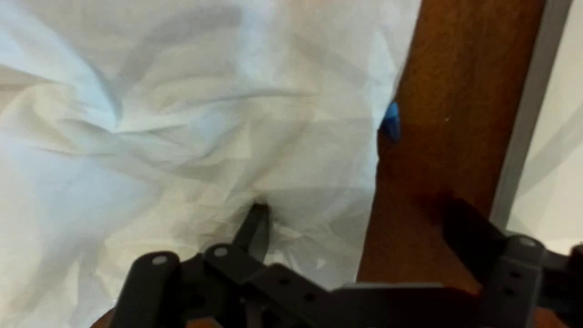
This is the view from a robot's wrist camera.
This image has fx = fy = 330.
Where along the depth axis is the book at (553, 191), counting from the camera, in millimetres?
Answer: 153 mm
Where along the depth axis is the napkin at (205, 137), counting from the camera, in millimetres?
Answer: 134 mm
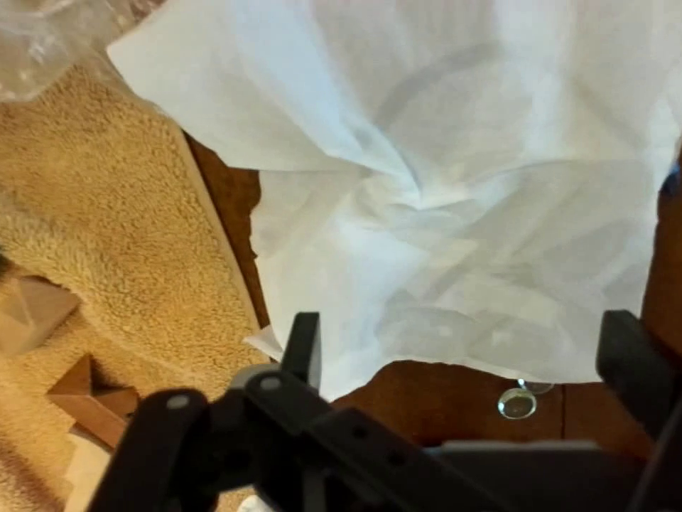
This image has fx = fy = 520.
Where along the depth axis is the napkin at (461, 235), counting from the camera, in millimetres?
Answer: 215 mm
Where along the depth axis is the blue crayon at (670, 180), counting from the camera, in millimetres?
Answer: 204 mm
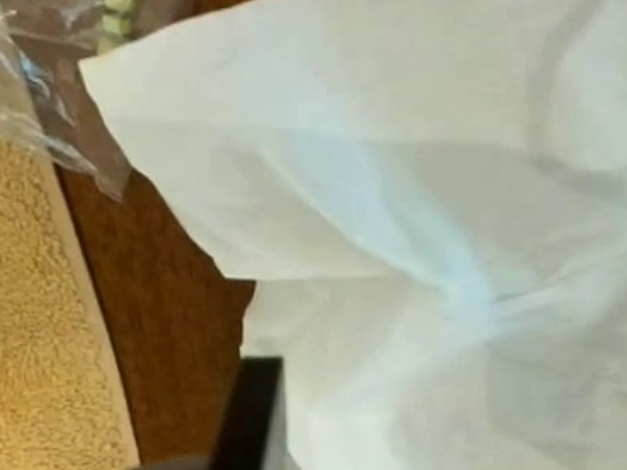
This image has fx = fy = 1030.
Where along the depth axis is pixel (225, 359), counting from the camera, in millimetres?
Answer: 341 mm
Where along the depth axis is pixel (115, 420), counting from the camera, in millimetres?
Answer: 355 mm
